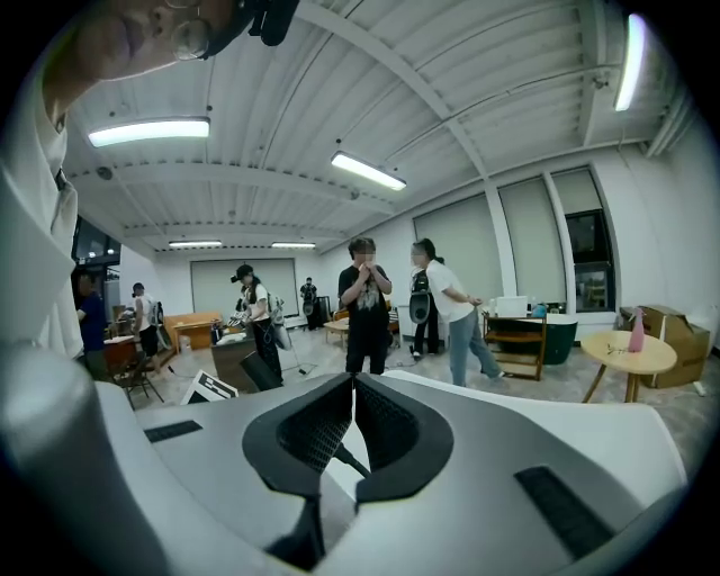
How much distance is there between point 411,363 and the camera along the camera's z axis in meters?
2.194

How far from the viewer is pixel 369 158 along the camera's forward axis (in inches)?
76.46

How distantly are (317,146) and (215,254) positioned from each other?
4.439 meters

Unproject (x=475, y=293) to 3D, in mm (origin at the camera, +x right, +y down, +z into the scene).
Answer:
(2038, 69, 2651)

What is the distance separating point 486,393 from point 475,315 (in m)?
0.763

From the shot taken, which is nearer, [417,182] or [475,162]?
[475,162]

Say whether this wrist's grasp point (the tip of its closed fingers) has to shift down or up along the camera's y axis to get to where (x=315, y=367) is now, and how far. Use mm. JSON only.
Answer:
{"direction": "down", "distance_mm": 1159}

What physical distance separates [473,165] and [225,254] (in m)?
6.159

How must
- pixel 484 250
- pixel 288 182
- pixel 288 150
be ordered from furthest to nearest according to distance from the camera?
1. pixel 484 250
2. pixel 288 182
3. pixel 288 150

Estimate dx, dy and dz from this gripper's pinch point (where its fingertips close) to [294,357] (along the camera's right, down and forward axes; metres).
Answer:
(-1.187, 1.200, 2.794)

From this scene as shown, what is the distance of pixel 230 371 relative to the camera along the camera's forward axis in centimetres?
137.5

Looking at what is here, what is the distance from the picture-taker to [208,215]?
95.48 inches

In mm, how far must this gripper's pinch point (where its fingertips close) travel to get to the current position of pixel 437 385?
994

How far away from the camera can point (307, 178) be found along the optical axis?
7.127 feet

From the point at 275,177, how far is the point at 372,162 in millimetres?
1342

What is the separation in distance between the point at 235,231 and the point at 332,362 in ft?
10.806

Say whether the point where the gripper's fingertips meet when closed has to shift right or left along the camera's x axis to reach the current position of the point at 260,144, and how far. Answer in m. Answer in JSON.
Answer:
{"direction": "left", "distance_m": 1.085}

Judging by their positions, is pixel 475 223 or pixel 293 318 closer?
pixel 475 223

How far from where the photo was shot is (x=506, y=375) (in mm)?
1368

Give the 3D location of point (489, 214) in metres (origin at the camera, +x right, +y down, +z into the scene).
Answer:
(2.192, -1.256, 2.306)

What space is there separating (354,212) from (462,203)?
219.4 cm

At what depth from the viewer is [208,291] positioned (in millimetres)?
3978

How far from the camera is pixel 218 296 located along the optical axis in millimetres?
4138

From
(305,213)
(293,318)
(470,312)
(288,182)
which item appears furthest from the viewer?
(293,318)

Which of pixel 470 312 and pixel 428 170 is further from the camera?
pixel 428 170

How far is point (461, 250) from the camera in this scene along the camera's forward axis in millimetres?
2764

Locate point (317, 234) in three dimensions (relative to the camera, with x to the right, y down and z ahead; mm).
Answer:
(-1056, -1396, 4169)
